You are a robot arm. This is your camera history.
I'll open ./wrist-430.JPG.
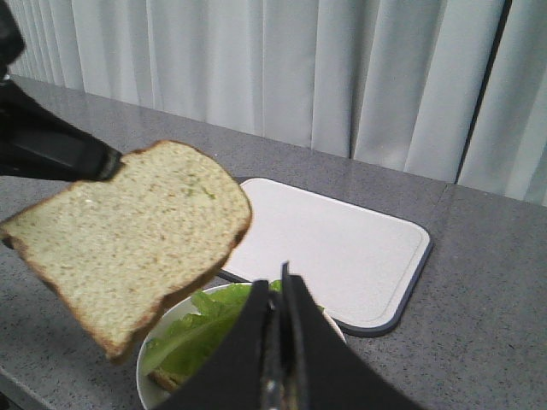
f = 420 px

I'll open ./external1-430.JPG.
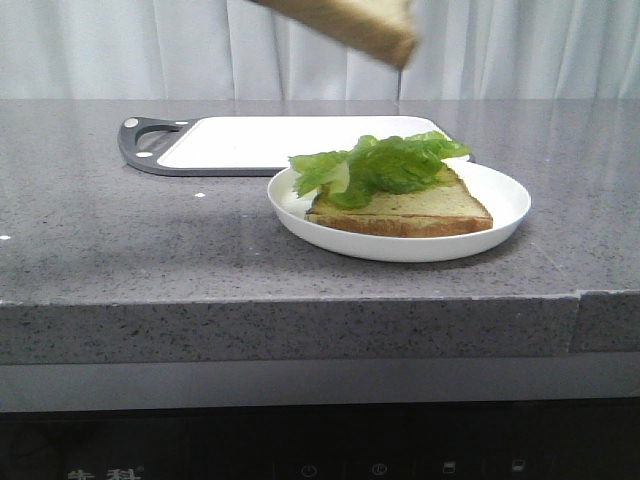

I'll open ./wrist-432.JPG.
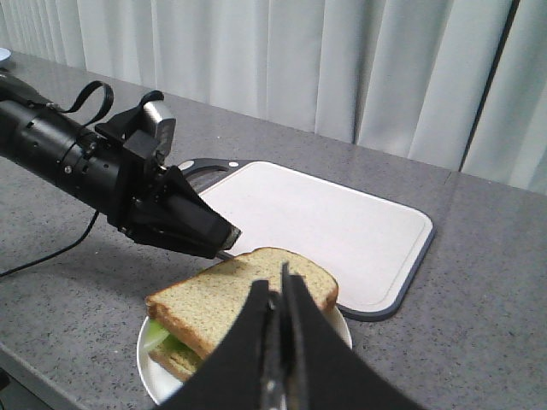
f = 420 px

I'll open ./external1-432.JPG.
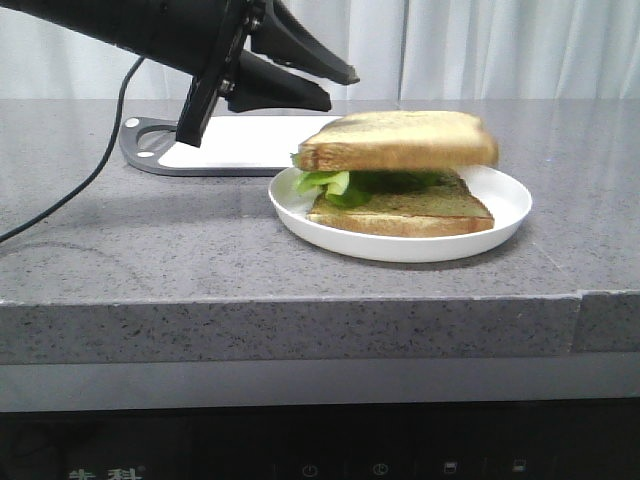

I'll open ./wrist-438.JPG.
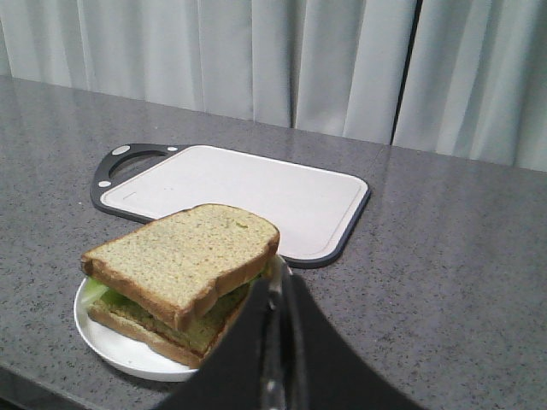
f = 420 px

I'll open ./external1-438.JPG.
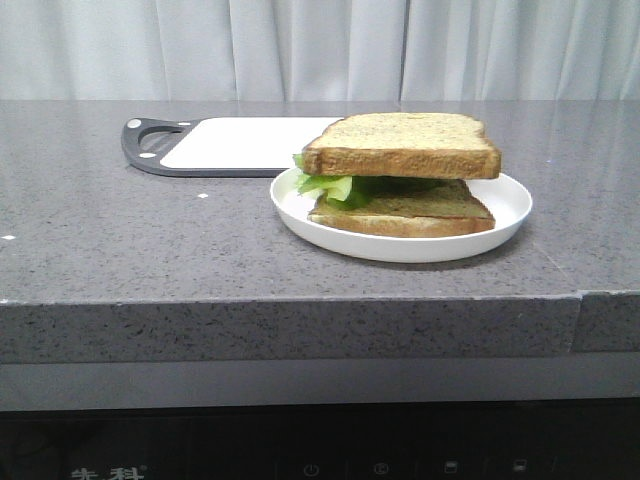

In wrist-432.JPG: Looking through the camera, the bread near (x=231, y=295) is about 35.1 cm away.
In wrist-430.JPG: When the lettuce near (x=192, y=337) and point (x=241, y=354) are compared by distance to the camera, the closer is point (x=241, y=354).
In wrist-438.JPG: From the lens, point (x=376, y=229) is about 50.7 cm away.
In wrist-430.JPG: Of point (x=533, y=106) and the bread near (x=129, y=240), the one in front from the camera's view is the bread near (x=129, y=240).
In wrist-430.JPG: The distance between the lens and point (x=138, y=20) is 95.0 cm.
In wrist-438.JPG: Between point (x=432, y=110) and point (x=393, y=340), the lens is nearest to point (x=393, y=340).
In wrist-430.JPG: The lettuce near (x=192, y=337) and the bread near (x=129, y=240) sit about 13.8 cm from each other.
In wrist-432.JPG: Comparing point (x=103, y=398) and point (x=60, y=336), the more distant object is point (x=60, y=336).
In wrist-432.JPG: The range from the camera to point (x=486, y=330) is 41.9 cm.
